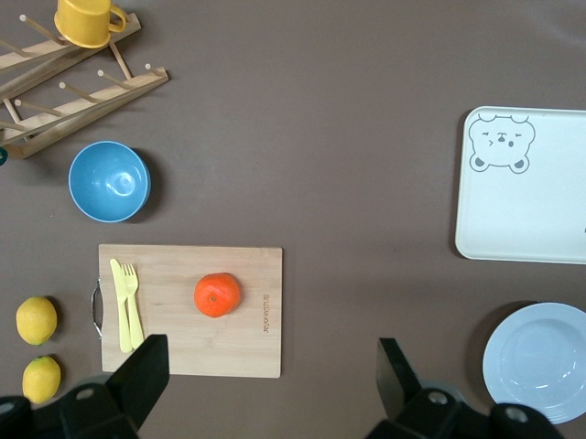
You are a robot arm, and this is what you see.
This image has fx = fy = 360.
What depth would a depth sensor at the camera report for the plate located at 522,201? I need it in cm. 62.4 cm or so.
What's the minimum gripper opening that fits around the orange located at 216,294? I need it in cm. Around 7.4 cm across.
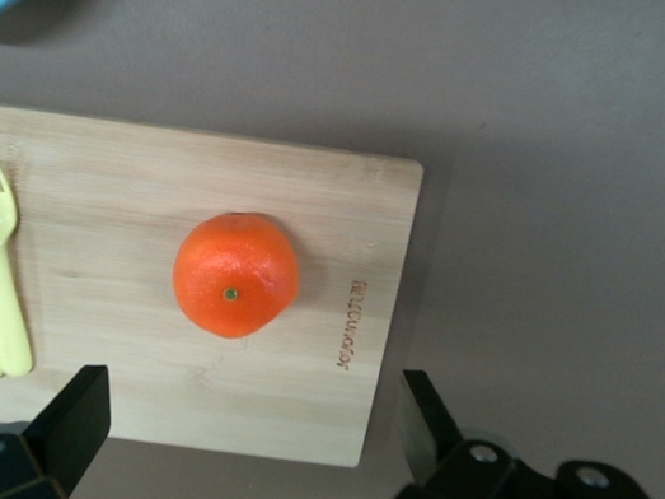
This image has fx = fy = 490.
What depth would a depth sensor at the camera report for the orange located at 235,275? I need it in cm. 27.7 cm or so.
